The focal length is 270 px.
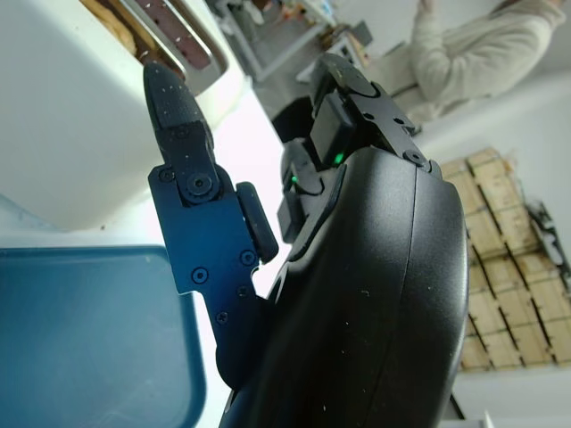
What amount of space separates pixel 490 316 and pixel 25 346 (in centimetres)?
381.2

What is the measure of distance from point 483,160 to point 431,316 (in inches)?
141.16

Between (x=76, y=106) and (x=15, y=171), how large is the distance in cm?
8.6

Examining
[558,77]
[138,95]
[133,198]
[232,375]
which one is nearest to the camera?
[232,375]

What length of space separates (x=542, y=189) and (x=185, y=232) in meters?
3.708

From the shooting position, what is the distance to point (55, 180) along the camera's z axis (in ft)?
0.560

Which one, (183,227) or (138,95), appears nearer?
(183,227)

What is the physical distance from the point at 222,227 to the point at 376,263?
0.132 ft

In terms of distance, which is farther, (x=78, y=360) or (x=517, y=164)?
(x=517, y=164)

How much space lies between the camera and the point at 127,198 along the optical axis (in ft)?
0.641

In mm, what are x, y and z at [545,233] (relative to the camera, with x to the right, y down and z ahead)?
(2658, 223, 2614)

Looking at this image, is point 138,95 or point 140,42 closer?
point 138,95

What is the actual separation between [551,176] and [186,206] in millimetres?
3737

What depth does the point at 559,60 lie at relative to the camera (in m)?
2.537

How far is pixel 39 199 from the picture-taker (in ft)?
0.611

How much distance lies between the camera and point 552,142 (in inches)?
102.02

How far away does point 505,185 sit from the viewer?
2.770 m

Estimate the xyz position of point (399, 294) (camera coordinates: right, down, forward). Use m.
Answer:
(0.027, 0.019, 0.061)

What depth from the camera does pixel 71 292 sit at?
200 mm

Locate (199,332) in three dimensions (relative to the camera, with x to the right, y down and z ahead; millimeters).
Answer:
(-78, 120, 266)

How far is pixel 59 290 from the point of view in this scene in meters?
0.194

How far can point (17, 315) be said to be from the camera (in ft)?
0.560

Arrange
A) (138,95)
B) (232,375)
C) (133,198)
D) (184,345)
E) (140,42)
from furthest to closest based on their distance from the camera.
1. (184,345)
2. (133,198)
3. (140,42)
4. (138,95)
5. (232,375)
